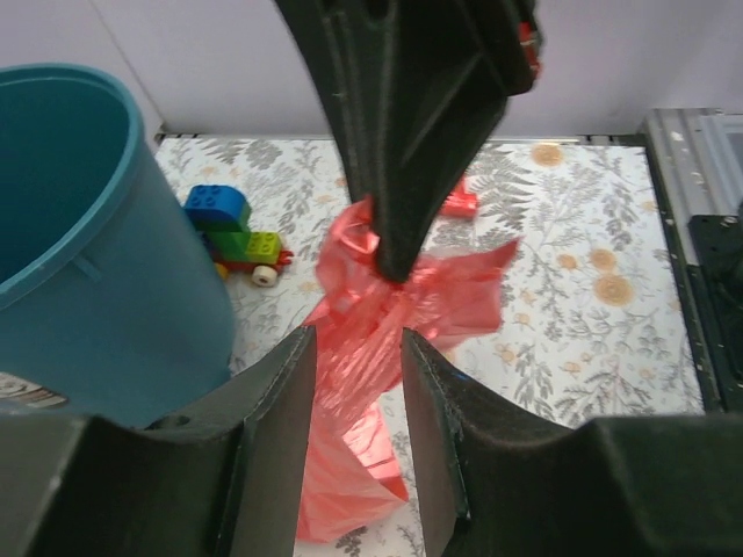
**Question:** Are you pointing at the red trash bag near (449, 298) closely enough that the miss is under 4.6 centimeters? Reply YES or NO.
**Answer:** YES

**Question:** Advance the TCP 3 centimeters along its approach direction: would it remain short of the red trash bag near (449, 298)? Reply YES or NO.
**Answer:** NO

